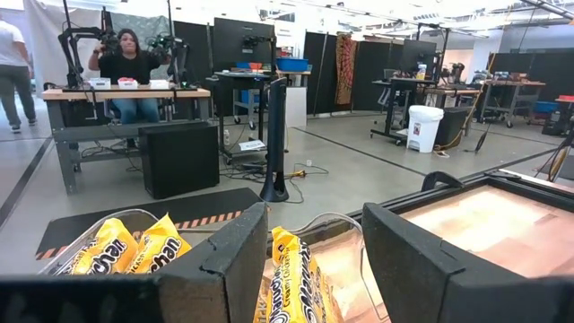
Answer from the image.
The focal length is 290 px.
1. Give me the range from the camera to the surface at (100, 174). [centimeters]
287 cm.
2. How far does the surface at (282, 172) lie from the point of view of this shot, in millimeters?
2529 mm.
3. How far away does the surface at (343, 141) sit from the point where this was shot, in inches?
176 in.
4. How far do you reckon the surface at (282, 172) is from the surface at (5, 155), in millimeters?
3193 mm.
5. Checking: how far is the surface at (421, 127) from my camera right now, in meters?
3.88 m.
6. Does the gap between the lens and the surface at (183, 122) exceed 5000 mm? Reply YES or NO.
NO.
